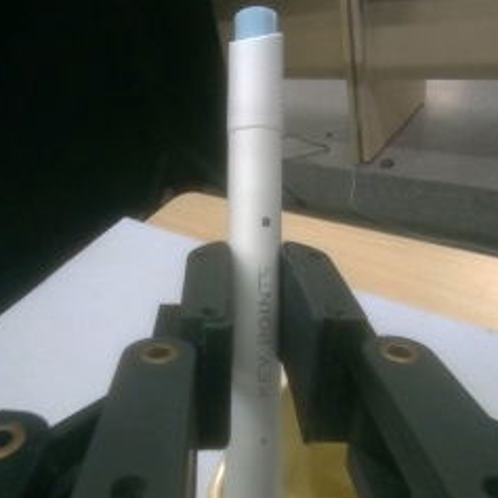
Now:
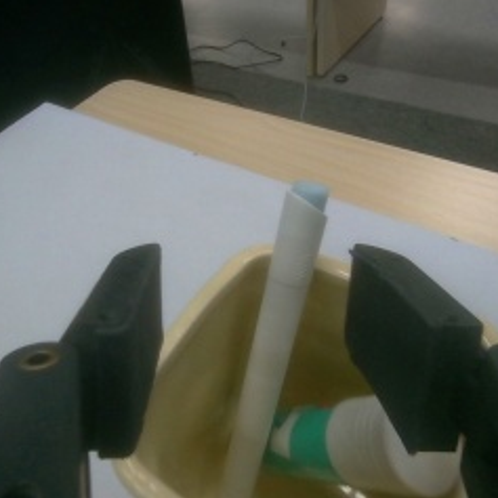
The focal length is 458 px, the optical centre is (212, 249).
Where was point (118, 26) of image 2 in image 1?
[178, 135]
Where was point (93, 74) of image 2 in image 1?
[156, 178]
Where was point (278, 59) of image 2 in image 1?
[325, 150]
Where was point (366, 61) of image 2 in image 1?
[411, 146]
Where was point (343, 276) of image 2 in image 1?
hidden
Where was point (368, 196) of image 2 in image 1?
[410, 291]
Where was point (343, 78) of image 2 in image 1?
[390, 163]
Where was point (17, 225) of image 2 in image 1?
[106, 326]
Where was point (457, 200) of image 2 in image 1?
[493, 293]
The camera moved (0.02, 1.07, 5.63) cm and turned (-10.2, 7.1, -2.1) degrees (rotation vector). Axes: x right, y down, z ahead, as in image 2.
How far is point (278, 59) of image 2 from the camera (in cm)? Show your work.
Same point in image 1: (325, 150)
Lens distortion: small
Corrected for the turn = (325, 150) rotated by (10.2, -7.1, 2.1) degrees = (276, 67)
Shift in y = 67 - 59 = 8 px, too small to triangulate
Estimated depth: about 177.2 cm
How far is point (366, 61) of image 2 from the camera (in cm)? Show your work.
Same point in image 1: (411, 146)
Lens distortion: small
Corrected for the turn = (411, 146) rotated by (10.2, -7.1, 2.1) degrees = (361, 69)
Shift in y = 69 - 61 = 8 px, too small to triangulate
Estimated depth: about 166.7 cm
